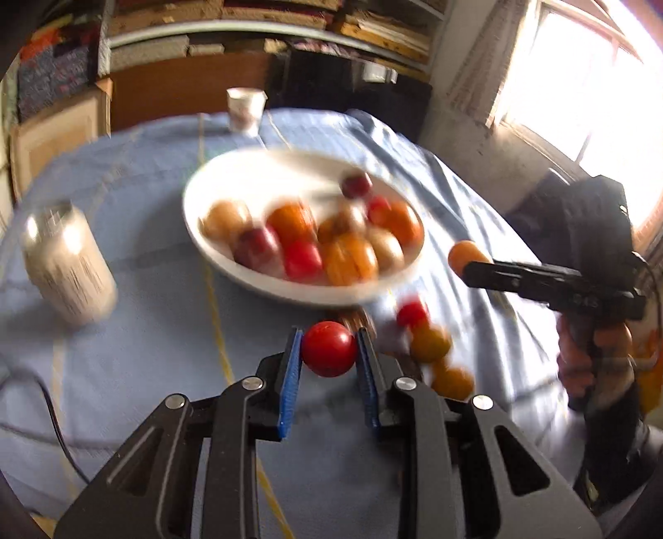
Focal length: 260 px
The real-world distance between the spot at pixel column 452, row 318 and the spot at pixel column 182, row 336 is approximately 24.7 centimeters.
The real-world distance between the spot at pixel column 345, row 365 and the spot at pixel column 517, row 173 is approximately 157.1 centimeters.
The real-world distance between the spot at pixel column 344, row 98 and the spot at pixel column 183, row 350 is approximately 139.5 centimeters.
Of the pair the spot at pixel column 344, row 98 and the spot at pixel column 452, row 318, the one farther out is the spot at pixel column 344, row 98.
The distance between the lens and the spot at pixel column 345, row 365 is 10.7 centimeters.
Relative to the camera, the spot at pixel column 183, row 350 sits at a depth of 15.8 centimeters.
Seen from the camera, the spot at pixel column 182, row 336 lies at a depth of 16.4 centimeters.
